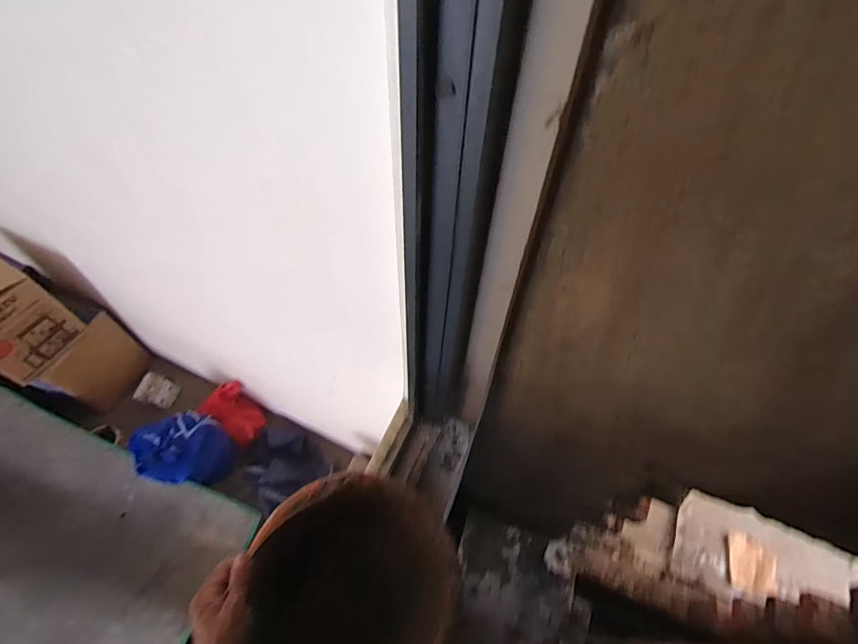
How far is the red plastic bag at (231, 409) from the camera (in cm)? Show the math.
Edge pixels: (212, 392), (260, 432)
Actual size ≈ 21.3 cm
Apparent size = √((260 − 212)² + (432 − 392)²) = 62 px
Focal length ≈ 450 px
Depth = focal length × actual size ÷ apparent size = 450 × 21.3 ÷ 62 = 154.6 cm
